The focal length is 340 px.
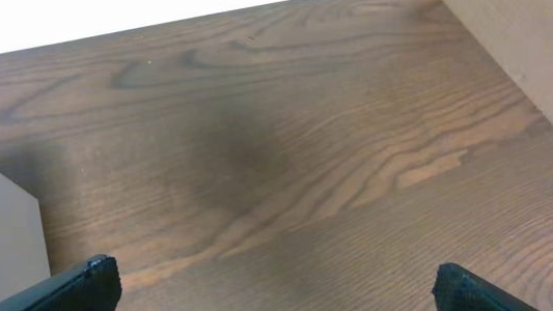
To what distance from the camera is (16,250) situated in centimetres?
26.8

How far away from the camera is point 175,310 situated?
1.029ft

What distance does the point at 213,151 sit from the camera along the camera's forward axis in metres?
0.399

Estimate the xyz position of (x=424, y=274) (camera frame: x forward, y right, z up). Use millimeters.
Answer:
(359, 160, -128)

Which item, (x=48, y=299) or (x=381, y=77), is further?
(x=381, y=77)

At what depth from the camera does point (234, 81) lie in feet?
1.491

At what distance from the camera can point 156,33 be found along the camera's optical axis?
0.478 m

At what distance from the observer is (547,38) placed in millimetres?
466

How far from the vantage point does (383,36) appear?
0.533 meters

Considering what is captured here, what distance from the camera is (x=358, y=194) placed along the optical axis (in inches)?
15.58

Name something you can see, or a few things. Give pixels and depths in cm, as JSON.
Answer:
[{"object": "brown panel", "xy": [536, 51], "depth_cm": 48.3}]

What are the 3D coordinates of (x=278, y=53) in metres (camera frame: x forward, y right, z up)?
(0.488, 0.003, 0.147)

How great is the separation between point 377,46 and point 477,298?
0.501m

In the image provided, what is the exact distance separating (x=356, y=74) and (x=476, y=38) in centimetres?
24.0

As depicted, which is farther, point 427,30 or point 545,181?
point 427,30

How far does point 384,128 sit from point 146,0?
356 millimetres

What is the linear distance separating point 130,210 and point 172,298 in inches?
4.03

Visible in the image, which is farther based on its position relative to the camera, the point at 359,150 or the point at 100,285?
the point at 359,150
